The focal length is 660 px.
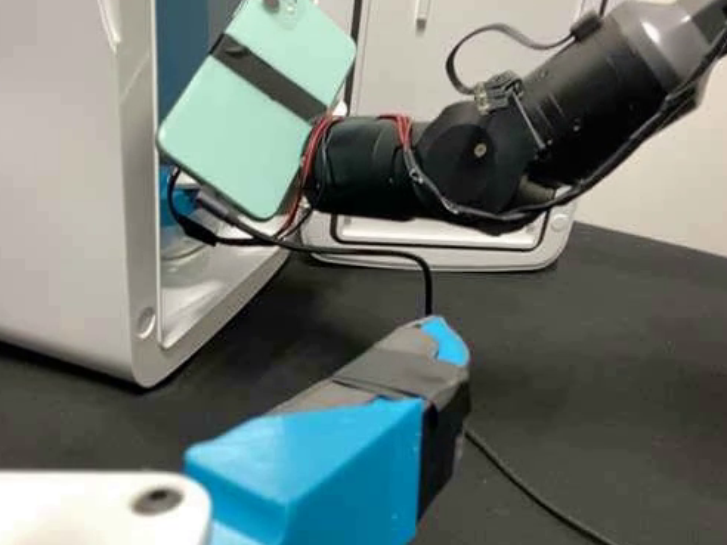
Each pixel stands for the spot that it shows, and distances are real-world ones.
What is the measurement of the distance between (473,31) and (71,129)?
358mm

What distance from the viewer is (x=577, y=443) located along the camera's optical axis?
1.411 feet

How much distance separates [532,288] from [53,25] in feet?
1.523

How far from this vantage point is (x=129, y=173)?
34.3 cm

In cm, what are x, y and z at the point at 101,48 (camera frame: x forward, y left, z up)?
(31.5, 12.5, 10.7)

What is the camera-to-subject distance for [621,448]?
43.1 centimetres

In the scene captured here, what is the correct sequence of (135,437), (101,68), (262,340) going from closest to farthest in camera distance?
(101,68) → (135,437) → (262,340)

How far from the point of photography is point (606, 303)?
623 mm

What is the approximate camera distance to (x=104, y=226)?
356 mm

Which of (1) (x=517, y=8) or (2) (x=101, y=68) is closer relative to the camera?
(2) (x=101, y=68)

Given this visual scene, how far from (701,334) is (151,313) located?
18.25 inches

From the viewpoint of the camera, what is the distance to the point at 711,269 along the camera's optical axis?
2.384 ft

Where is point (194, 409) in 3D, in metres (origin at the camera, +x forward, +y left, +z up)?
(0.411, 0.106, -0.086)

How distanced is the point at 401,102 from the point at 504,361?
240mm

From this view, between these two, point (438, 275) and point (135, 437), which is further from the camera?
point (438, 275)

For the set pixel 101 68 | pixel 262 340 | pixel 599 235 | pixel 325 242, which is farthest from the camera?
pixel 599 235

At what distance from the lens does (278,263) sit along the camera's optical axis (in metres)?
0.603

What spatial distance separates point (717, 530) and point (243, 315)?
13.62 inches

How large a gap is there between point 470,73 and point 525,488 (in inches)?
14.01

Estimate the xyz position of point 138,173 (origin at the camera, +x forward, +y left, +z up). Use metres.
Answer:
(0.350, 0.121, 0.053)

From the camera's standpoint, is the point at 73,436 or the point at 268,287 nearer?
the point at 73,436

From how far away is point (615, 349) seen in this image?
548 millimetres

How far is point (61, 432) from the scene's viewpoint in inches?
14.86
